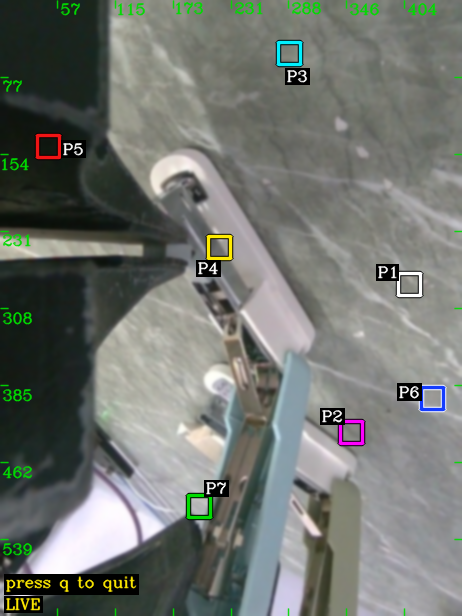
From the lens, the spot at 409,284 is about 6 inches away.
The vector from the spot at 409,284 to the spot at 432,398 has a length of 3 inches.
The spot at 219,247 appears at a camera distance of 6 inches.
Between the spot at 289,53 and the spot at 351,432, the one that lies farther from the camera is the spot at 351,432.
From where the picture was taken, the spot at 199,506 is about 21 inches away.
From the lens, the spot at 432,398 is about 7 inches away.
